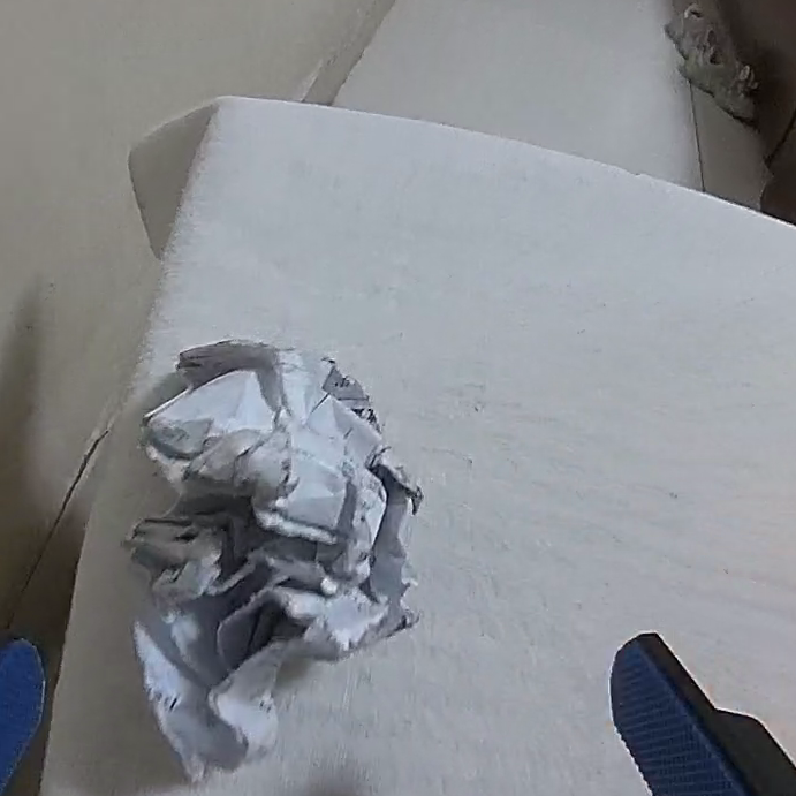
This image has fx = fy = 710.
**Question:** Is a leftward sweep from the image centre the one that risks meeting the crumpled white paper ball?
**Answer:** Yes.

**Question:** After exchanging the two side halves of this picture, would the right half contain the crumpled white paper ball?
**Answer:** Yes.

